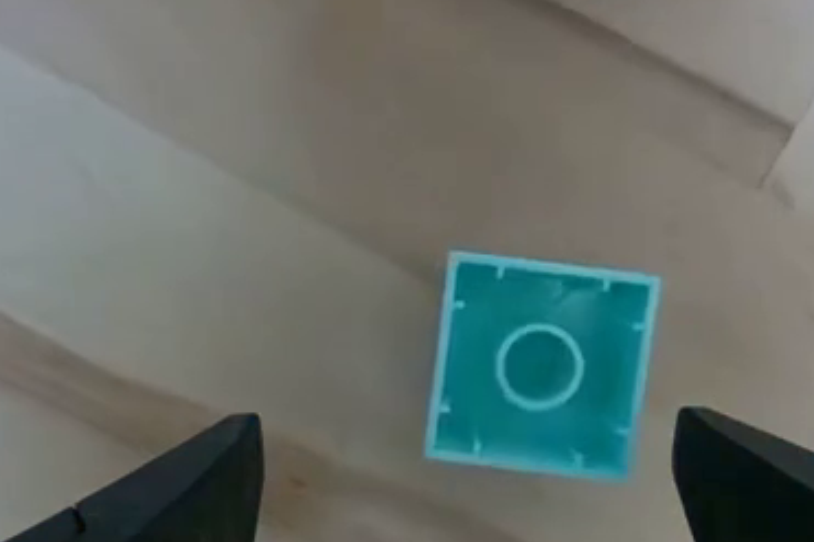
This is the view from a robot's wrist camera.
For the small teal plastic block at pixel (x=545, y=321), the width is 3.2 centimetres.
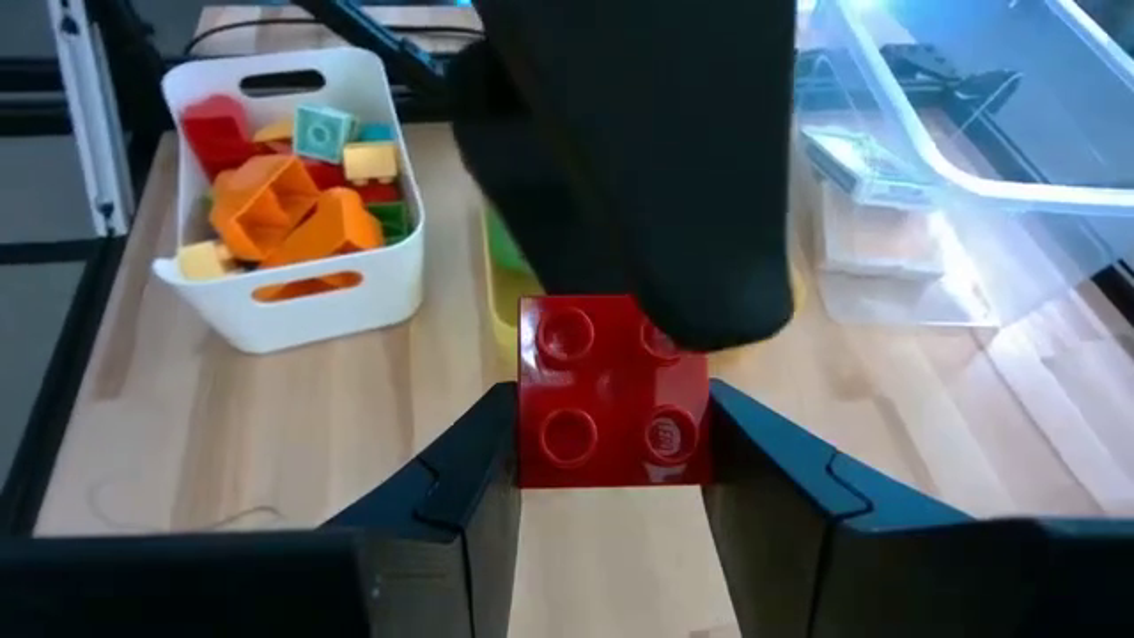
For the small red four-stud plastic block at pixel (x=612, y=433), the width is 3.0 centimetres.
